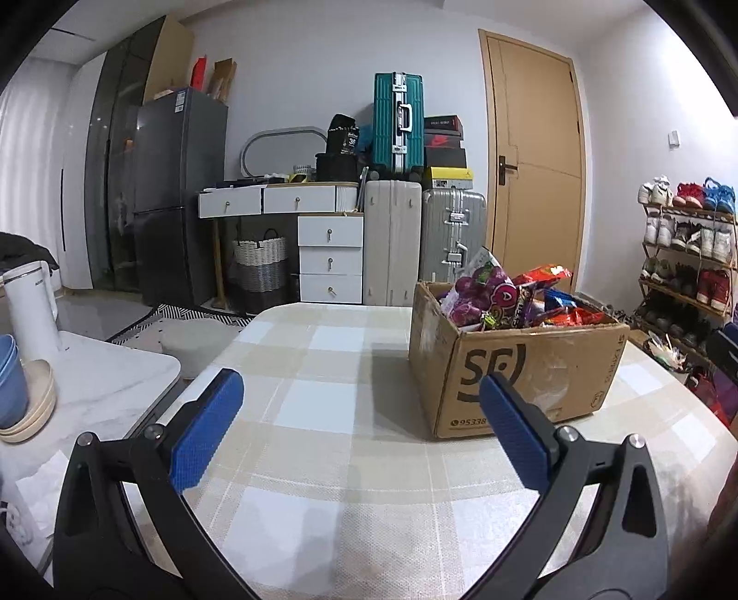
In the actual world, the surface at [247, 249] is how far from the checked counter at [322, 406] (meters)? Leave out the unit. 1.48
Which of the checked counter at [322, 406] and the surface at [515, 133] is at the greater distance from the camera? surface at [515, 133]
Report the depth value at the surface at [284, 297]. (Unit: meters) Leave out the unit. 1.73
